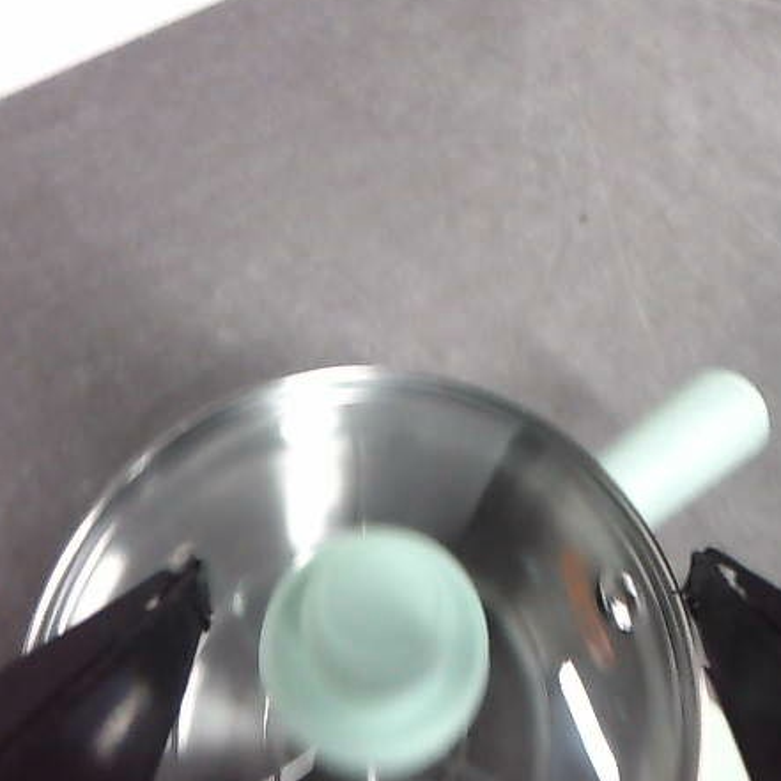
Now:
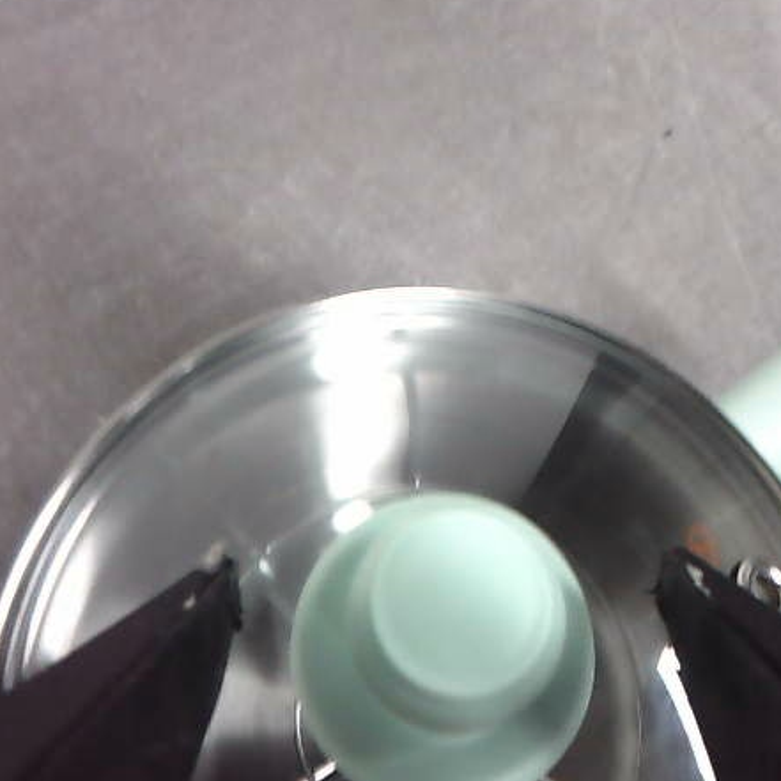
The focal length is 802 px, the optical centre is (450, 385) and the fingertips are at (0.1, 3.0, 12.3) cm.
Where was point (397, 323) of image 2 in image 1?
[346, 399]
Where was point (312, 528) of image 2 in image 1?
[275, 565]
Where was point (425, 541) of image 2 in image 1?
[361, 562]
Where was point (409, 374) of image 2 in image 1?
[357, 441]
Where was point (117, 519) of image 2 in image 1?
[119, 563]
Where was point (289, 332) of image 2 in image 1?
[257, 407]
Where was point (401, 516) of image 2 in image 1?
[343, 547]
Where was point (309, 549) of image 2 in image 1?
[274, 582]
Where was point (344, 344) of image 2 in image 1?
[301, 416]
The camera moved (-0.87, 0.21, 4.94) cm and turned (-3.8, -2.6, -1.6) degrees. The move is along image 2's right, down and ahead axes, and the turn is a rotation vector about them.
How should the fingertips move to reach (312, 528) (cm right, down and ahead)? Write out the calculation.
In image 1: (275, 565)
Lens distortion: small
With the camera's turn undone = (275, 565) rotated by (3.8, 2.6, 1.6) degrees = (311, 504)
Parallax in y = 504 − 528 = -24 px
Pixels from centre = 504 − 385 = 119 px
Depth = (focal length × move down − pixels from centre × move ahead) ÷ parallax = (802 × 0.21 − 119 × 4.94) ÷ (-24) = (168.42 − 587.86) ÷ (-24) = -419.44 ÷ (-24) = 17.5 cm
Right of the camera = (x − centre x) × depth ÷ focal length = (312 − 450) × 17.5 ÷ 802 = -3.0 cm
Down from the camera = (y − centre y) × depth ÷ focal length = (528 − 385) × 17.5 ÷ 802 = 3.1 cm
From the fingertips = (right, down, depth) − fingertips = (-3.0, 3.1, 17.5) − (0.1, 3.0, 12.3) = (-3.1, 0.1, 5.2) cm
Between the fingers? no
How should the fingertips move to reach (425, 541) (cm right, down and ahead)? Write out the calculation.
In image 1: (361, 562)
Lens distortion: small
With the camera's turn undone = (361, 562) rotated by (3.8, 2.6, 1.6) degrees = (394, 504)
Parallax in y = 504 − 541 = -37 px
Pixels from centre = 504 − 385 = 119 px
Depth = (focal length × move down − pixels from centre × move ahead) ÷ parallax = (802 × 0.21 − 119 × 4.94) ÷ (-37) = (168.42 − 587.86) ÷ (-37) = -419.44 ÷ (-37) = 11.3 cm
Right of the camera = (x − centre x) × depth ÷ focal length = (425 − 450) × 11.3 ÷ 802 = -0.4 cm
Down from the camera = (y − centre y) × depth ÷ focal length = (541 − 385) × 11.3 ÷ 802 = 2.2 cm
From the fingertips = (right, down, depth) − fingertips = (-0.4, 2.2, 11.3) − (0.1, 3.0, 12.3) = (-0.5, -0.8, -1.0) cm
Between the fingers? maybe
